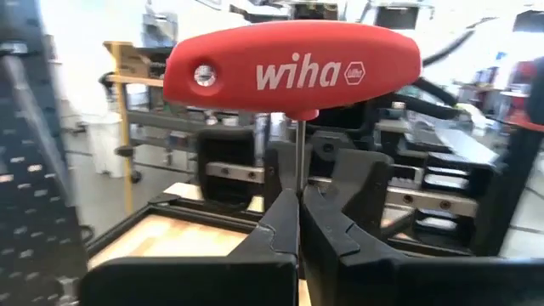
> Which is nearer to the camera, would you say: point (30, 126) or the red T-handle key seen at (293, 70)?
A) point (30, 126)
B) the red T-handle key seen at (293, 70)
B)
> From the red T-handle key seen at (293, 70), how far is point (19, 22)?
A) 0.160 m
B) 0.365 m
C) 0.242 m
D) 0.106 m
C)
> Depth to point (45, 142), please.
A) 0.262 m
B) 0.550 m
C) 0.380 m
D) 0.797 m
A)
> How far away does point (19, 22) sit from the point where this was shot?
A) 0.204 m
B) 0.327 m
A)
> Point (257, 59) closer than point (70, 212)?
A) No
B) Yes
B)
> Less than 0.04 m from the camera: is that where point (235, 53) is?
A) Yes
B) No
B)
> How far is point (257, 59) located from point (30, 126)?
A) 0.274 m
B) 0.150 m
A)
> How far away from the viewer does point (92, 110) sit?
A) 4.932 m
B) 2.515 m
B)
